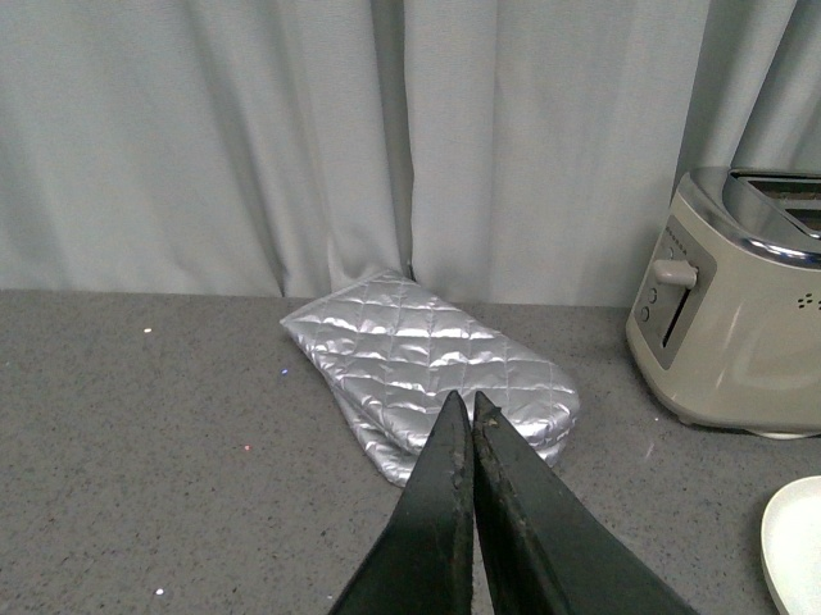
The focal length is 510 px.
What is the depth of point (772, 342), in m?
0.38
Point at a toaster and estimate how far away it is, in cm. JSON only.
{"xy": [725, 314], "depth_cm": 37.9}
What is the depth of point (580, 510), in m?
0.07
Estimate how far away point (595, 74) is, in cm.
44.9
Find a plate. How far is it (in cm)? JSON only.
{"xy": [790, 525], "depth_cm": 36.5}
